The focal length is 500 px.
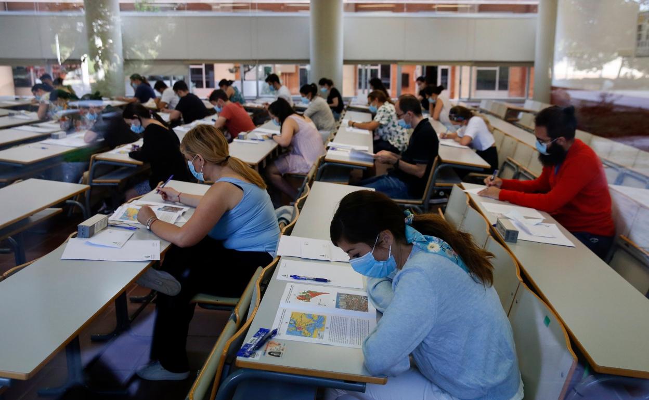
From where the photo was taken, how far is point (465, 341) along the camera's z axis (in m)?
1.59

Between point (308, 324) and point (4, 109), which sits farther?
point (4, 109)

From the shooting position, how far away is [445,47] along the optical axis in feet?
39.3

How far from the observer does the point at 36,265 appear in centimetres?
221

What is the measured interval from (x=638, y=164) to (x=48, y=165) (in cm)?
546

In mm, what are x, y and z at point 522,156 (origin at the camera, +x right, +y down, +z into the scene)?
(2021, -449, 5109)

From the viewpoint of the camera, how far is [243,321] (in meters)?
1.98

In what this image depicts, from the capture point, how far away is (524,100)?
485 inches

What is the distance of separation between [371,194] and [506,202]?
2.05 m

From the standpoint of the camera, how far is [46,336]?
5.46 ft

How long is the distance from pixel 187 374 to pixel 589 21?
7014 millimetres

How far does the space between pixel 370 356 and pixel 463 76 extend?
1199cm

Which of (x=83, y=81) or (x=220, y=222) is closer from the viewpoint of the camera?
(x=220, y=222)

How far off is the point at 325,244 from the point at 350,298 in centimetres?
58

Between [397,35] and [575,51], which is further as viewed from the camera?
[397,35]

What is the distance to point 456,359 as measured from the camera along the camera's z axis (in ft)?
5.24

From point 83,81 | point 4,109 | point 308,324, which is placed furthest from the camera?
point 83,81

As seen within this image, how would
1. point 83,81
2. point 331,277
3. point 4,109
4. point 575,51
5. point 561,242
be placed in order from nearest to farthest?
point 331,277
point 561,242
point 4,109
point 83,81
point 575,51

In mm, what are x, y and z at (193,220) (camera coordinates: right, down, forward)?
(-660, 101, 2516)

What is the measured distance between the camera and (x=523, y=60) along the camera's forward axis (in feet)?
38.8

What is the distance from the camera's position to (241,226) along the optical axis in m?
2.73

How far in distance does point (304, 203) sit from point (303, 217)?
313mm

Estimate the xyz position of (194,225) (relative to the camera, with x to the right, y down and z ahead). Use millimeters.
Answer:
(-650, 129, 2504)
